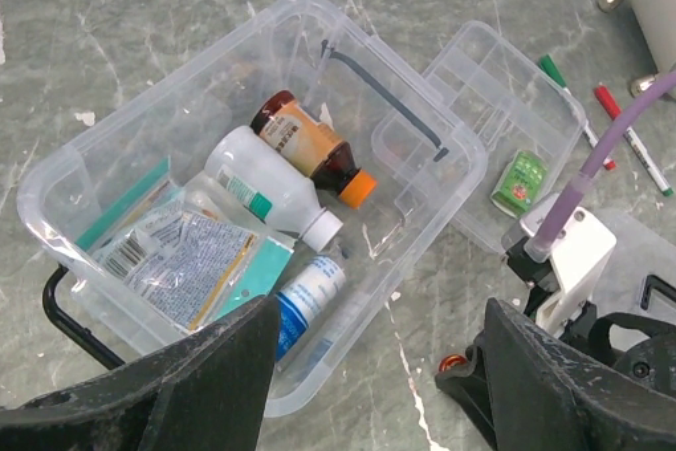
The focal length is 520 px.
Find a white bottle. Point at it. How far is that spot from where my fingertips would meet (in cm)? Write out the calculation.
Where the fingertips would meet: pixel (406, 313), depth ≈ 14.9 cm
White bottle: pixel (248, 167), depth ≈ 35.9 cm
Forward = object depth - fingertip depth = 35.9 - 14.9 = 21.0 cm
Right of the fingertips ≈ -10.7 cm
Down from the fingertips ≈ -7.4 cm
Distance = sqrt(forward^2 + right^2 + down^2) = sqrt(21.0^2 + (-10.7)^2 + (-7.4)^2) = 24.7 cm
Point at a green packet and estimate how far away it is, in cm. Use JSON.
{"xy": [513, 196], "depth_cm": 46.1}
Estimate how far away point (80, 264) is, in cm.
23.1
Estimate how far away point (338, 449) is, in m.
0.36
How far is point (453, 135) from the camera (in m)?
0.34
